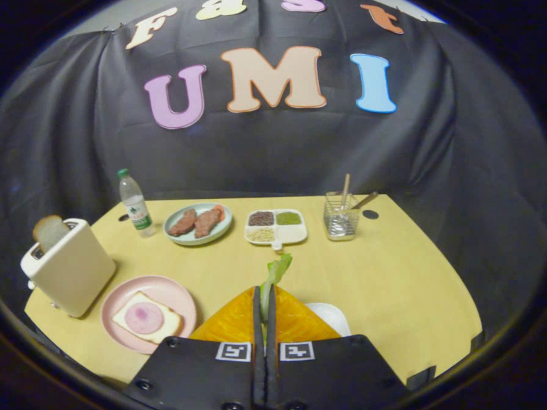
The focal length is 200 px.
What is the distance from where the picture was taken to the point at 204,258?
44.7cm

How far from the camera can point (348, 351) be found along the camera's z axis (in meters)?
0.054

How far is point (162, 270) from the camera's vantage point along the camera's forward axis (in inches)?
15.75

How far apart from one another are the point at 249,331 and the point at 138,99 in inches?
38.29

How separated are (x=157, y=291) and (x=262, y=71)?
814mm

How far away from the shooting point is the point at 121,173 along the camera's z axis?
0.412 m

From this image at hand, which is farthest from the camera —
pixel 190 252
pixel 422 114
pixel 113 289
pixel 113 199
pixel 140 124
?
pixel 113 199

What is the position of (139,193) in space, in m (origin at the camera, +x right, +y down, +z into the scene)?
(-0.371, -0.041, 0.467)

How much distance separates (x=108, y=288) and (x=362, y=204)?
2.142 ft

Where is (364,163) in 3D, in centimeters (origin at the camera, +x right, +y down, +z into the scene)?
(35.7, -18.6, 71.3)

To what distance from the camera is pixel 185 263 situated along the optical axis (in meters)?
0.430

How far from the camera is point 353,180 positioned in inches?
29.62

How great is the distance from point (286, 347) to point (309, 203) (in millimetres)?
646

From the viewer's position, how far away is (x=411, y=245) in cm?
43.9

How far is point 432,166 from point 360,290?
736 mm

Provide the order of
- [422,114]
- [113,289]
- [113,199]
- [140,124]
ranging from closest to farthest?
1. [113,289]
2. [422,114]
3. [140,124]
4. [113,199]

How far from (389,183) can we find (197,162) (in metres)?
0.798

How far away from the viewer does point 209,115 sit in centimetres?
66.0

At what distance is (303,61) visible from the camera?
531 mm

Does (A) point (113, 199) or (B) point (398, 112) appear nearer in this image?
(B) point (398, 112)

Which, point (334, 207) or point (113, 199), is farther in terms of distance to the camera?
point (113, 199)

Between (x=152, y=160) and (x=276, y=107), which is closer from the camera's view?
(x=276, y=107)

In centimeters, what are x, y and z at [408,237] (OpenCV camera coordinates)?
(38.6, 10.4, 47.3)
